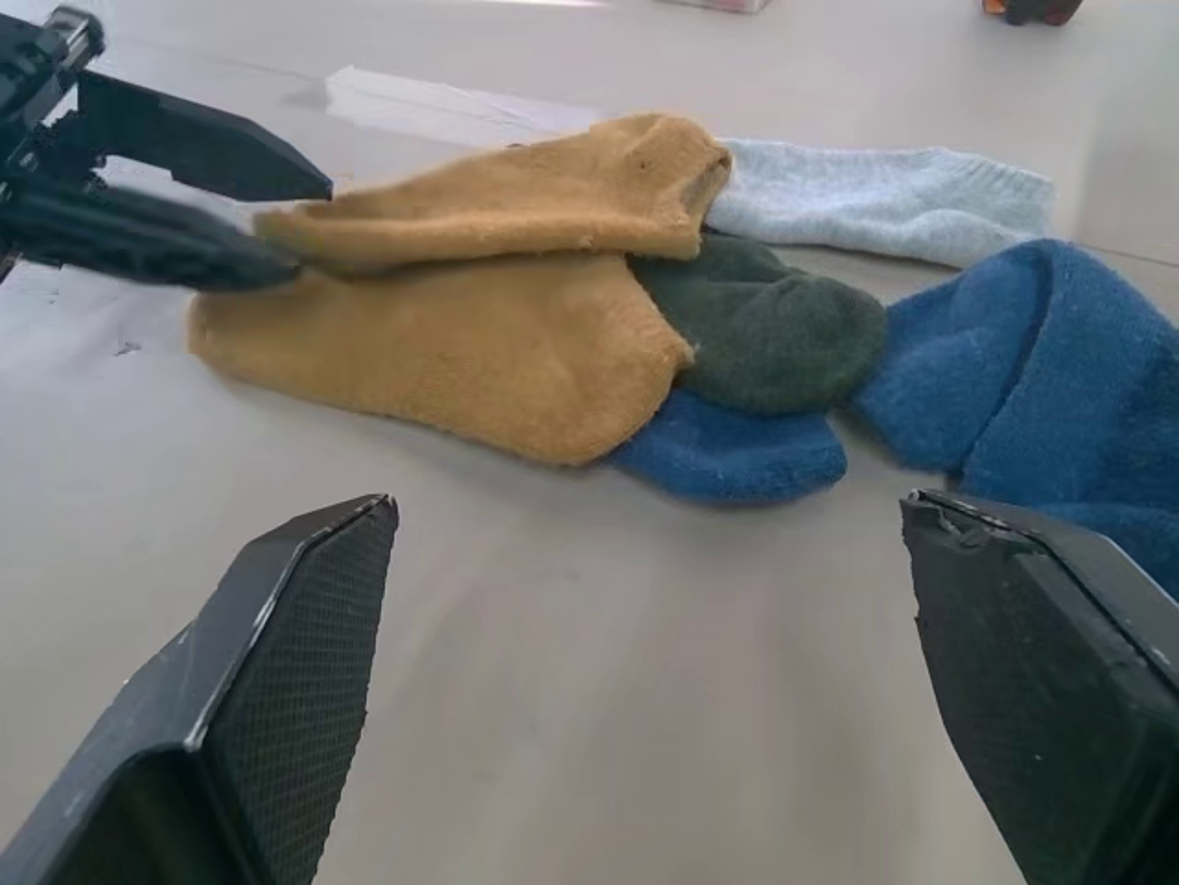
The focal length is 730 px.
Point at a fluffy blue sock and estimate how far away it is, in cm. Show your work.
Pixel: (706, 452)
Opposite edges: (637, 436), (842, 473)
Size in pixels = √((842 - 637)² + (473 - 436)²) = 208 px
Real size ≈ 5.7 cm
Depth = focal length × real size / size in pixels = 730 × 5.7 / 208 = 20.0 cm
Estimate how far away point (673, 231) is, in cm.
23.8
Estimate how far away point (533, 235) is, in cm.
23.6
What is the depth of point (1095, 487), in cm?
18.2
